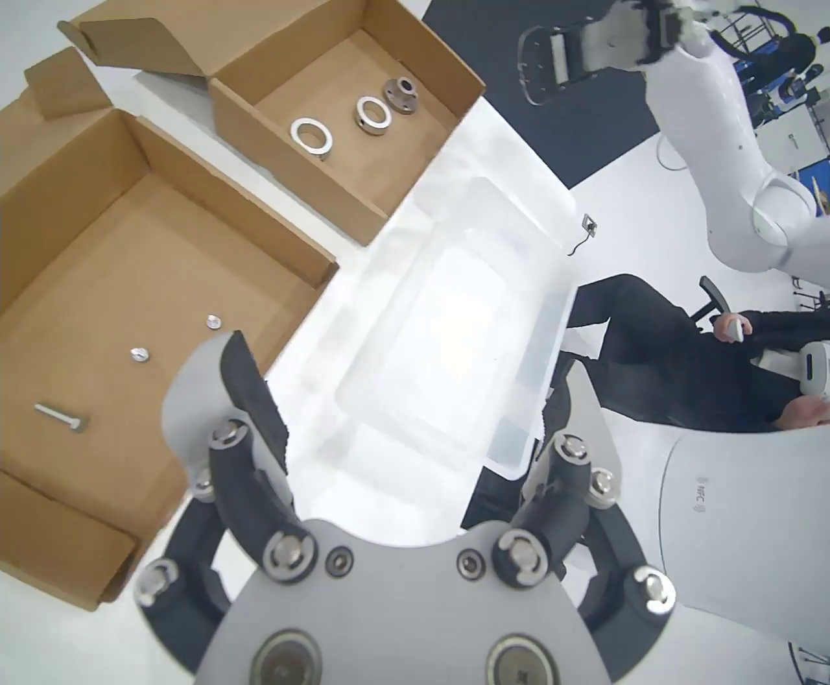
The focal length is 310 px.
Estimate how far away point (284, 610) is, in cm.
5.1
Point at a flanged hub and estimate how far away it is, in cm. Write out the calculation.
Position in the image: (400, 89)
Endpoints: (386, 99), (417, 93)
Span in pixels = √((417 − 386)² + (99 − 93)²) = 32 px
Real span ≈ 4.7 cm
Depth = focal length × real span ÷ span in pixels = 310 × 4.7 ÷ 32 = 45.5 cm
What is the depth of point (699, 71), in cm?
29.2
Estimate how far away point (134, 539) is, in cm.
24.0
